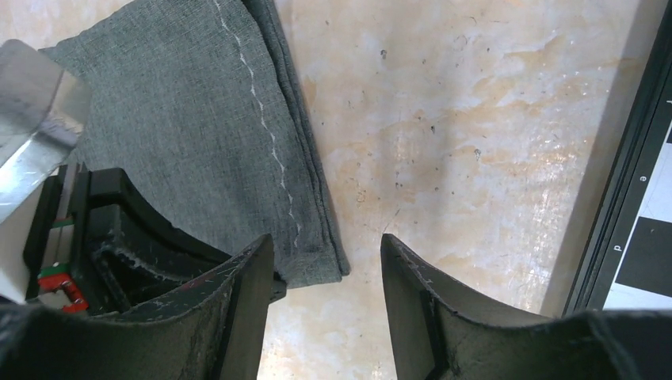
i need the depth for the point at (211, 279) Around 0.091 m
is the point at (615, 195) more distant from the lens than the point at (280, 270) No
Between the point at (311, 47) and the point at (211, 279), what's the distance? Around 0.185 m
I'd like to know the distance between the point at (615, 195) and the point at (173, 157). Around 0.298 m
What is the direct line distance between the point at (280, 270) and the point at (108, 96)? Around 0.212 m
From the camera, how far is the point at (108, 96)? Around 0.293 m
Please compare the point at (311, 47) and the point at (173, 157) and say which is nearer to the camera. The point at (311, 47)
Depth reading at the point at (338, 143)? Around 0.234 m
